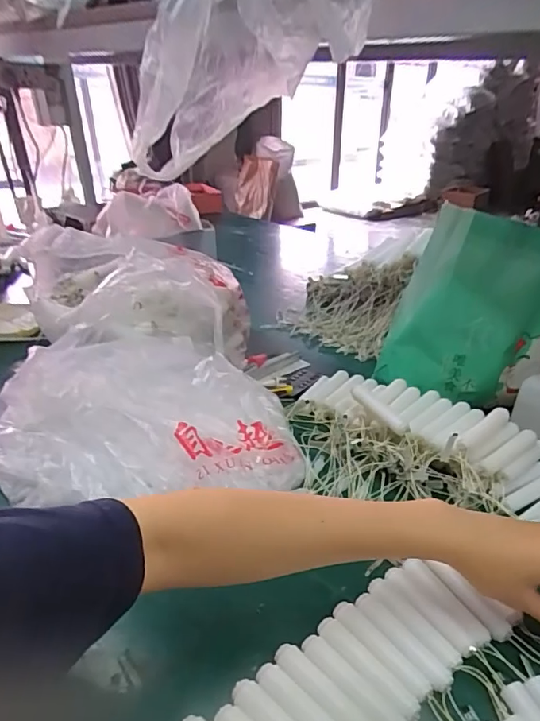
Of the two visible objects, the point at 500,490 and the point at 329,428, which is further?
the point at 329,428

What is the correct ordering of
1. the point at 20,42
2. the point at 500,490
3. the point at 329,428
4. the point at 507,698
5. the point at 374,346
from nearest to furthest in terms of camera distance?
the point at 507,698 → the point at 500,490 → the point at 329,428 → the point at 374,346 → the point at 20,42

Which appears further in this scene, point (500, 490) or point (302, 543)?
point (500, 490)

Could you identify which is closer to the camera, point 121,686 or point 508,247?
point 121,686

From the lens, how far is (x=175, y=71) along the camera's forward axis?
691 mm

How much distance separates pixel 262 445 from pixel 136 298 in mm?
341

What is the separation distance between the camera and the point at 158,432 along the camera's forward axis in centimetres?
51.0

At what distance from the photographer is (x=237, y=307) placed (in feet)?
2.703

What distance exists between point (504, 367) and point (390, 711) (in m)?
0.435

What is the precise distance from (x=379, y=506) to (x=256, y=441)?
21.3 centimetres

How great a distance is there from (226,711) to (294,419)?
0.405 m

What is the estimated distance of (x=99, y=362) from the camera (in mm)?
600

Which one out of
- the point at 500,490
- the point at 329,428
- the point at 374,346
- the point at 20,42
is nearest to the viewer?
the point at 500,490

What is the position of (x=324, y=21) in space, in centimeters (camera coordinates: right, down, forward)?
(4.9, -26.9, 49.0)

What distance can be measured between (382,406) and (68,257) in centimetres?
56.4

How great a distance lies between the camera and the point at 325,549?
315 mm

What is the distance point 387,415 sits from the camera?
557 mm

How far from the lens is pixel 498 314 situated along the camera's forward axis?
569mm

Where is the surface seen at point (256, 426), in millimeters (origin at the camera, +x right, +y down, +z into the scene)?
(-13, 81, 537)

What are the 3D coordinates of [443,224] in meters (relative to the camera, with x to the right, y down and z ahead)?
(0.224, -0.156, 0.672)

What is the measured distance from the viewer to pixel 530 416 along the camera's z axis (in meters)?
0.549

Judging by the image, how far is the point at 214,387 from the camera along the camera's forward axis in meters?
0.546

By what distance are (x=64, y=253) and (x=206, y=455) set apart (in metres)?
0.498
